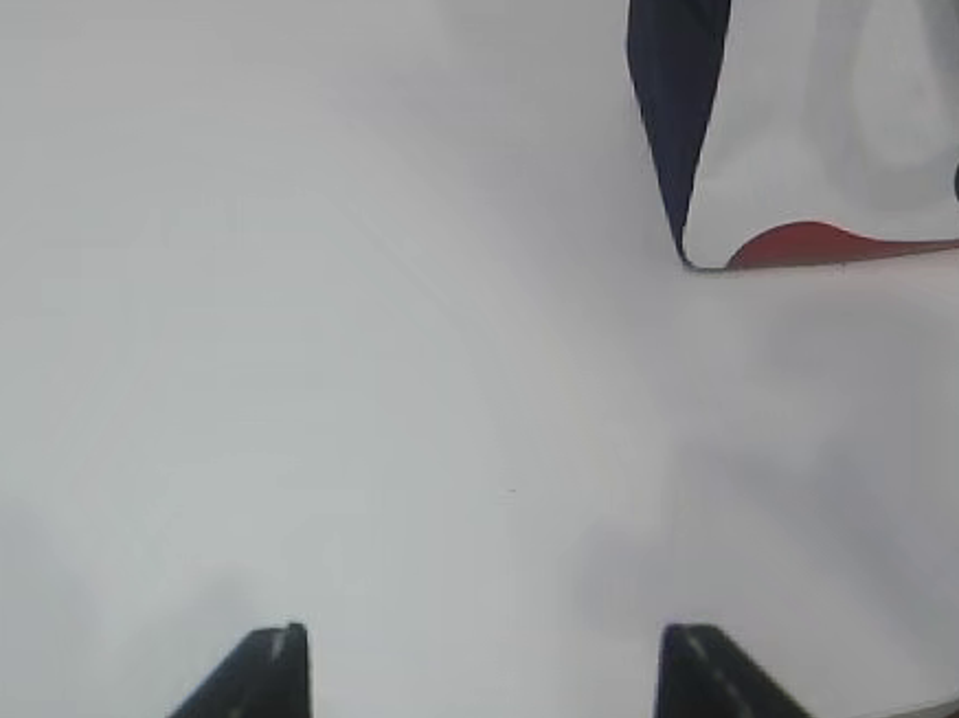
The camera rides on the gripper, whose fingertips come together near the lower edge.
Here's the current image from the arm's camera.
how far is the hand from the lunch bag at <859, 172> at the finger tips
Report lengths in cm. 30.9 centimeters
